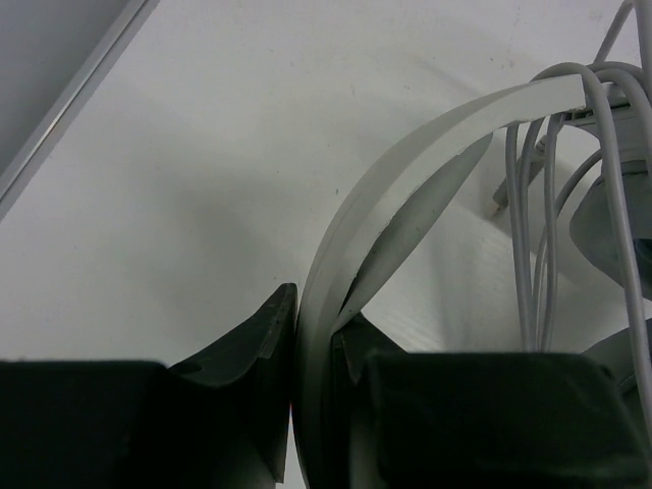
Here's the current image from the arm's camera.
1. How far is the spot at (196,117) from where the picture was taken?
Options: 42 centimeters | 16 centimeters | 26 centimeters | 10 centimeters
26 centimeters
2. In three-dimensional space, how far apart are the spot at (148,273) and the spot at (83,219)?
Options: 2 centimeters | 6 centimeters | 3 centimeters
6 centimeters
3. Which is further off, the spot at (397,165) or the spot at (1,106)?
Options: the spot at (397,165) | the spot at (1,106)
the spot at (1,106)
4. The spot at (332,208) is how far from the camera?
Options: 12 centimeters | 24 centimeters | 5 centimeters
24 centimeters
